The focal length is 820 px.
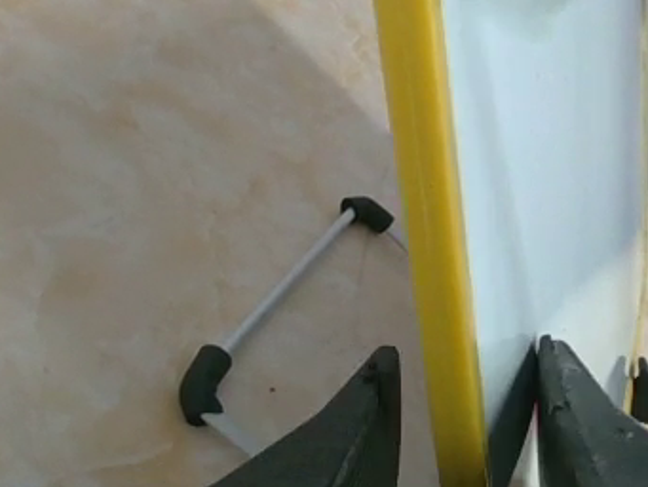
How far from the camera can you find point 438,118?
91 mm

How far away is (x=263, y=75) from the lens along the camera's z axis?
396 millimetres

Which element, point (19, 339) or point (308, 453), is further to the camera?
point (19, 339)

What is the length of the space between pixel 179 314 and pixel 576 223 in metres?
0.149

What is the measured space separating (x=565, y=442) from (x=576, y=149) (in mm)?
82

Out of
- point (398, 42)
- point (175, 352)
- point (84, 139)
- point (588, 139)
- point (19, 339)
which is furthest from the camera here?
point (84, 139)

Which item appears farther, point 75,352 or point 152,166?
point 152,166

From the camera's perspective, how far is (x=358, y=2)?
524mm

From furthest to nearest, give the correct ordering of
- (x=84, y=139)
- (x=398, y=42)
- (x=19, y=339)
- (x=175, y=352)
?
(x=84, y=139)
(x=175, y=352)
(x=19, y=339)
(x=398, y=42)

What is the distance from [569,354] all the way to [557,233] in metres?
0.025

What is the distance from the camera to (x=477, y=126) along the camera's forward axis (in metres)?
0.100

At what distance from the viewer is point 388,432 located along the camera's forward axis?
12.0 cm

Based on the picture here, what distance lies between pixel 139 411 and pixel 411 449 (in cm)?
10.5

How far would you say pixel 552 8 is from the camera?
139 millimetres

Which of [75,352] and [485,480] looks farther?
[75,352]

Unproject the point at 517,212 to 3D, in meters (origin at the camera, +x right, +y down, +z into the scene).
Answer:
(0.029, -0.005, 0.118)

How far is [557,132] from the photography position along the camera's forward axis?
0.145m

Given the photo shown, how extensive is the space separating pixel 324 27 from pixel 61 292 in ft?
0.877

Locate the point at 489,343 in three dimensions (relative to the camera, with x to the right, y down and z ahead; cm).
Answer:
(2.2, 1.3, 10.6)

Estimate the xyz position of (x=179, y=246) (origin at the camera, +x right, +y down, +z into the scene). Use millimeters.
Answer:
(-47, 1, 292)

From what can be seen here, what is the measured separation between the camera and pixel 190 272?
288 mm

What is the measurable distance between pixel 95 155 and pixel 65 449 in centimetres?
11.1

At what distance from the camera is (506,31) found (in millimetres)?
111
